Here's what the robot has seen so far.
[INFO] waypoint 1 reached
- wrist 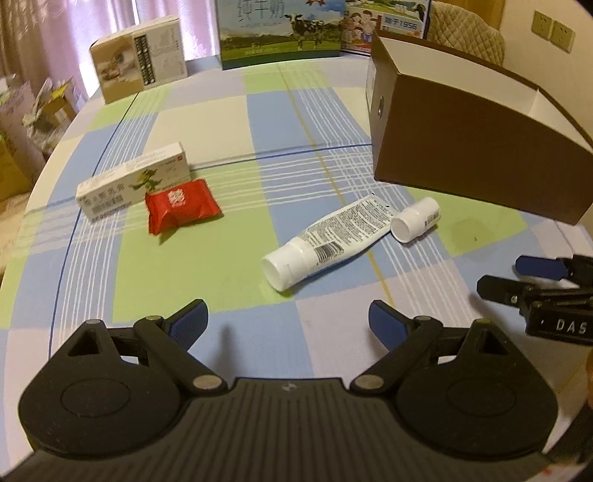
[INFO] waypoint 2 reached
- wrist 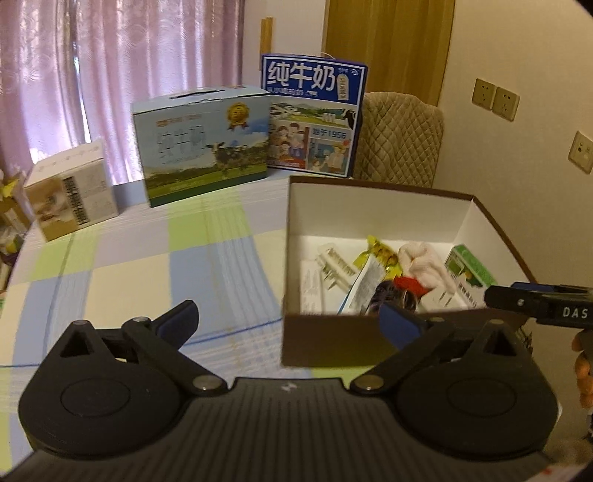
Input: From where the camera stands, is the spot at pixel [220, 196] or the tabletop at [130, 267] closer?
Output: The tabletop at [130, 267]
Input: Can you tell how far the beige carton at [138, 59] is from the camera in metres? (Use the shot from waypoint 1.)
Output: 0.390 m
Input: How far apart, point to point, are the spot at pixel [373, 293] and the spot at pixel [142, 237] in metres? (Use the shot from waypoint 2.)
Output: 0.402 m
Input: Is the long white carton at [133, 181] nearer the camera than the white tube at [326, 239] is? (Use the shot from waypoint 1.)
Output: Nope
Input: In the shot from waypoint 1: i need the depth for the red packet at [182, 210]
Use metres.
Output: 0.231 m
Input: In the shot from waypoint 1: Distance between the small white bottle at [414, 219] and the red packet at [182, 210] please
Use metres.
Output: 0.200 m
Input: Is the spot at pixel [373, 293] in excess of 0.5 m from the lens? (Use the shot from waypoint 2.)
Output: Nope
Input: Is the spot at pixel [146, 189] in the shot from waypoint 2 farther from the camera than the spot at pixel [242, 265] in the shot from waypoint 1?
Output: Yep
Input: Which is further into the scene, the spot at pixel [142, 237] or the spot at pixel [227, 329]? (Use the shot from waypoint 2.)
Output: The spot at pixel [142, 237]
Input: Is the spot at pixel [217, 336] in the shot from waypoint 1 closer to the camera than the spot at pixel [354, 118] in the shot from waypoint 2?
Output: Yep
